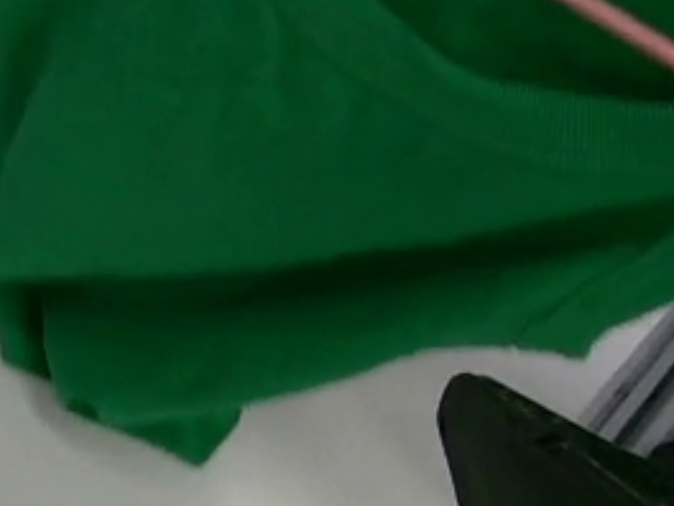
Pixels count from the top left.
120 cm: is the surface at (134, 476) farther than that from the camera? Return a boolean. False
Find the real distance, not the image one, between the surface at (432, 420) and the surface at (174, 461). 16.3 cm
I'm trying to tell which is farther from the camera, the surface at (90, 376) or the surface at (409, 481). The surface at (409, 481)
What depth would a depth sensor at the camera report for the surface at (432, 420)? 60.4 cm
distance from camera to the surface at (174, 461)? 52.3 cm
